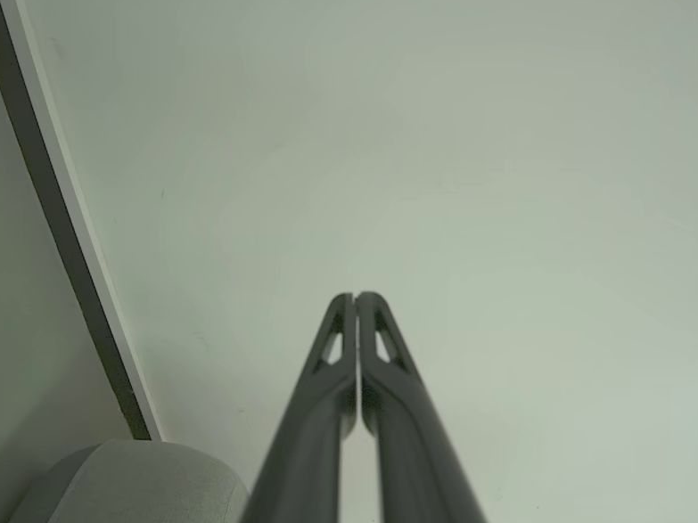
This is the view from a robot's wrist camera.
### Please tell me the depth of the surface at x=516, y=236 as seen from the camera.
68.7 cm

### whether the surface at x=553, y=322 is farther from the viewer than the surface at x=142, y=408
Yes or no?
No

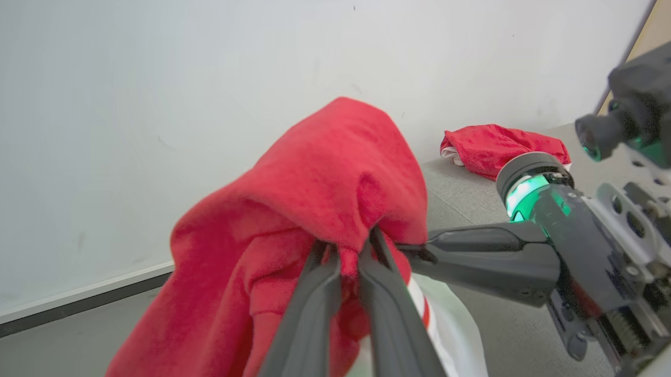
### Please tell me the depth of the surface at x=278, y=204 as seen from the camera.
9.4 cm

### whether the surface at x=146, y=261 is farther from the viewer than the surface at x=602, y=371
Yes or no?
Yes

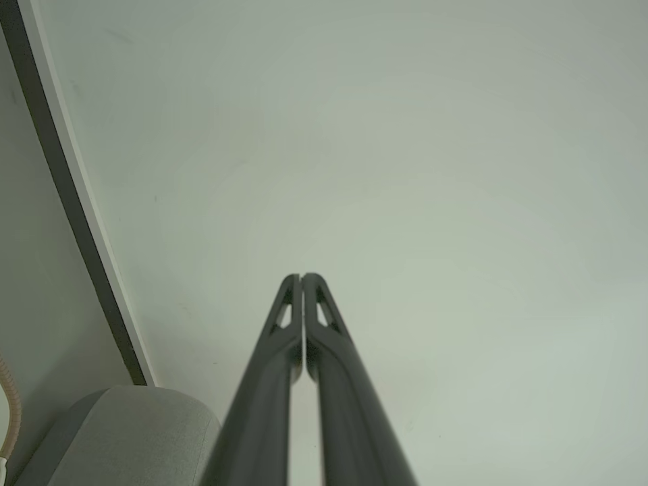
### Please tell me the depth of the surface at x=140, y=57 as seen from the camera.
52.5 cm

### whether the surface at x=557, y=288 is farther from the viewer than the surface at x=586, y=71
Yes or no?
Yes

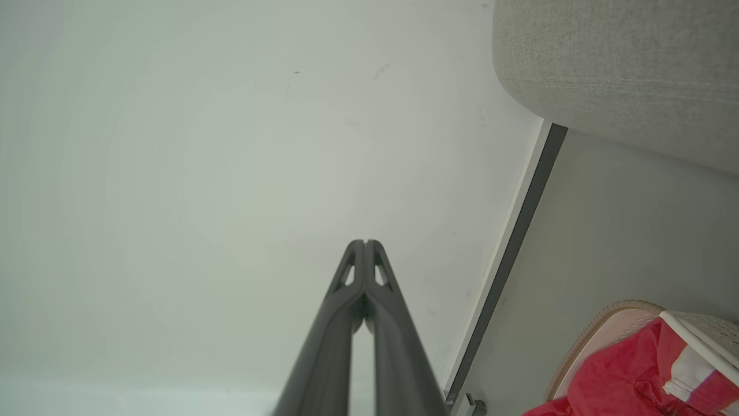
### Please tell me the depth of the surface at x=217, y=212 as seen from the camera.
66.4 cm

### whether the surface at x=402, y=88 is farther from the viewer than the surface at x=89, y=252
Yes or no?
No

